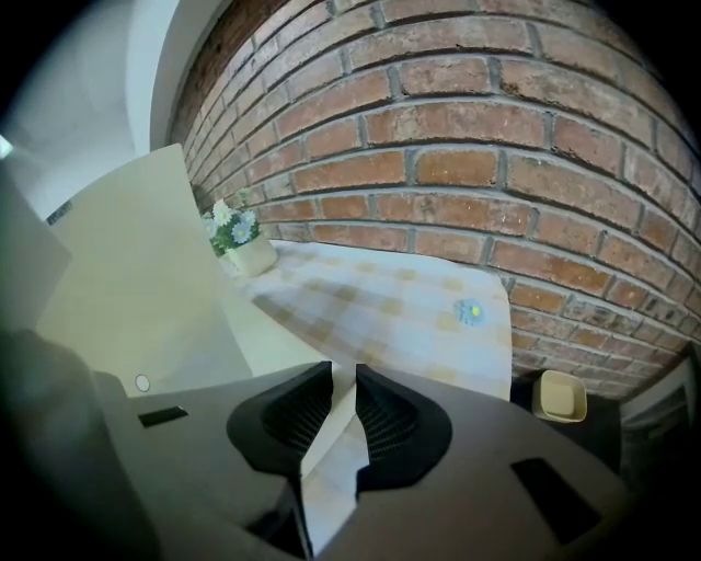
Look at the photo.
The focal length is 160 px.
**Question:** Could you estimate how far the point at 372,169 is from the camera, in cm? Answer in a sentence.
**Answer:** The point at 372,169 appears at a camera distance of 22.6 cm.

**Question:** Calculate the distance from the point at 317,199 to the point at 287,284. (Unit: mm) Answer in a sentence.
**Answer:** In the real scene, the point at 317,199 and the point at 287,284 are separated by 181 mm, point to point.

